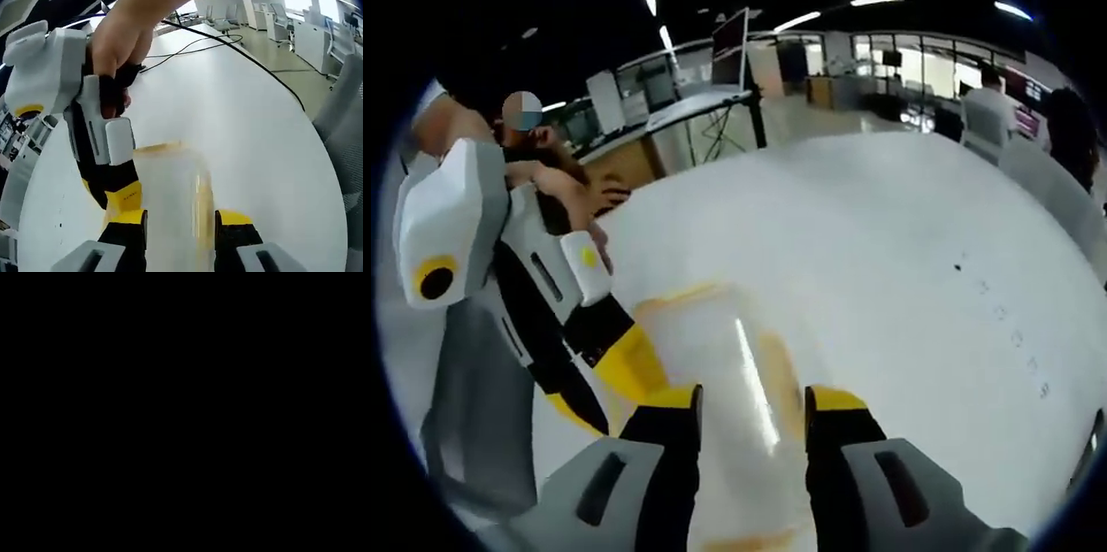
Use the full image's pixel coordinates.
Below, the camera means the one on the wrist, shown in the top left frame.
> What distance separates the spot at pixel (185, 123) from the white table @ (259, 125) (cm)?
14.3cm
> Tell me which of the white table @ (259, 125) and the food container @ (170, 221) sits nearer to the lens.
The food container
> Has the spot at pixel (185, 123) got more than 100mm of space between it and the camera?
Yes
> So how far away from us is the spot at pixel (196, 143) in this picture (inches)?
9.9in
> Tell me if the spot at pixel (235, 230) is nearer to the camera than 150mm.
Yes
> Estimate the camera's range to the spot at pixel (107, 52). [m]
0.089m
